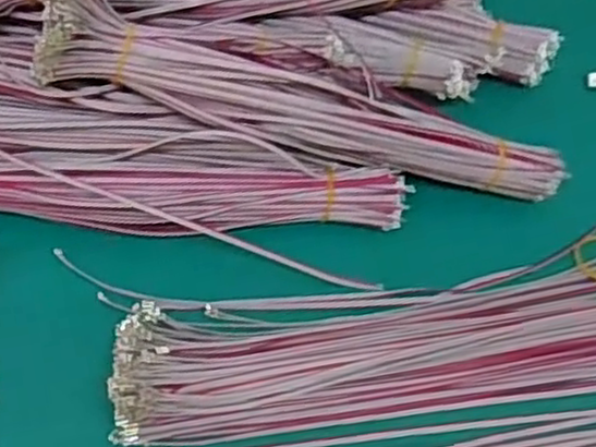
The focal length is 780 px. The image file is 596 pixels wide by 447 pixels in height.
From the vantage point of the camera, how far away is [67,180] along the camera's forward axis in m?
0.401

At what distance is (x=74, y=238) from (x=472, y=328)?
8.88 inches

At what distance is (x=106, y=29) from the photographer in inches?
15.70

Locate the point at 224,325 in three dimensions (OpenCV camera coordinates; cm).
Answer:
(-4.1, 5.4, 41.7)

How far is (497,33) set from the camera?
1.675 ft

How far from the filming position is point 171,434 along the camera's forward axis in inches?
14.94

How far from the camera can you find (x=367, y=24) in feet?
1.621

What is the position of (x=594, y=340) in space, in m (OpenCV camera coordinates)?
(0.145, 0.060, 0.438)

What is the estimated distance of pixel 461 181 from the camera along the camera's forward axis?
0.468m

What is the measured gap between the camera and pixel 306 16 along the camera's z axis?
0.481 meters

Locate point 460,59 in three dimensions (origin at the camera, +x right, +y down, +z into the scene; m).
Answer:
(0.086, -0.093, 0.478)

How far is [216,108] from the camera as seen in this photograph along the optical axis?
424 mm

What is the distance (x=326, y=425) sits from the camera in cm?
39.9
